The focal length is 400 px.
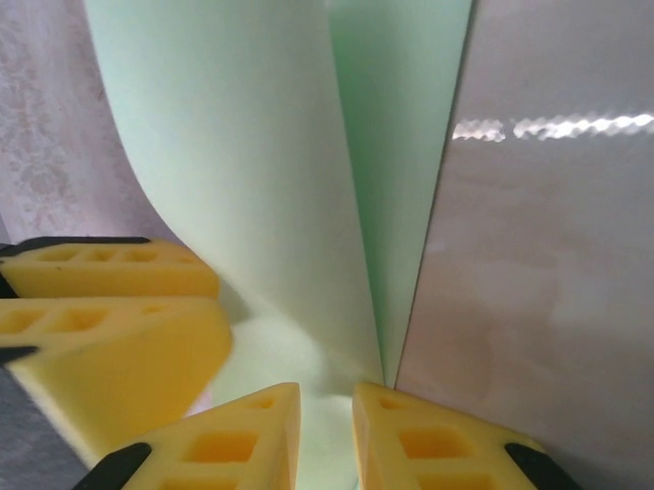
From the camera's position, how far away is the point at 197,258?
121 mm

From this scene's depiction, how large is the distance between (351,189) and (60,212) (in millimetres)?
247

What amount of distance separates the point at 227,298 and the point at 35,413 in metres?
0.051

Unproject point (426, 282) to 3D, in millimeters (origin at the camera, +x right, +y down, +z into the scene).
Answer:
(17, 6, 70)

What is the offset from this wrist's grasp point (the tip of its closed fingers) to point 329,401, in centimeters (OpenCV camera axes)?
(0.0, 0.2, 0.6)

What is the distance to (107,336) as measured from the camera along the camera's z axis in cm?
7.9

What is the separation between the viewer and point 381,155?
6.9 centimetres

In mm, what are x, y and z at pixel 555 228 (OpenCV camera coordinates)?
(30, -3, 53)

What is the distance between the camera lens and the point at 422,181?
6.5cm

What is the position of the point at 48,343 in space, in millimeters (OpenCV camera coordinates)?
(-53, 18, 75)

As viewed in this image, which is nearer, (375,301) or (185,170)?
(375,301)

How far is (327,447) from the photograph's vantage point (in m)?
0.107

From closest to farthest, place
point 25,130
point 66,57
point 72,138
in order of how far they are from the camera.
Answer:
point 66,57, point 72,138, point 25,130

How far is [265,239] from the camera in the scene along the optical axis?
0.094m

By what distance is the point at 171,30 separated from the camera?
0.306 feet

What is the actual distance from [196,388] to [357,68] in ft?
0.257

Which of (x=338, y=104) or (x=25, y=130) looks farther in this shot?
(x=25, y=130)

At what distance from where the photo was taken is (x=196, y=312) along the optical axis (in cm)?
9.5

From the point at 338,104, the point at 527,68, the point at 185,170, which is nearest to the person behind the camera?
the point at 527,68

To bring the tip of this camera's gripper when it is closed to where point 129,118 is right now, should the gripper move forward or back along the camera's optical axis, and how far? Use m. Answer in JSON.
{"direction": "forward", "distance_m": 0.019}

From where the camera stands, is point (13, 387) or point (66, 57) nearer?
point (13, 387)

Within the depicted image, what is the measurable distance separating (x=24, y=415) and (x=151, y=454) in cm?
2.5

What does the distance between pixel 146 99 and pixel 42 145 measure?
17.3 centimetres

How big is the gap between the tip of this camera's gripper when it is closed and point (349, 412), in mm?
7

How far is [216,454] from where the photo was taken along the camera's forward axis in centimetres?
7.1

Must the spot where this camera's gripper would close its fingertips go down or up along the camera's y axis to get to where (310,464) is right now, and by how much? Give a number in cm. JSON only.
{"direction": "down", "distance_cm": 2.7}

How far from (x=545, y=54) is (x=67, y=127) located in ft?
0.675
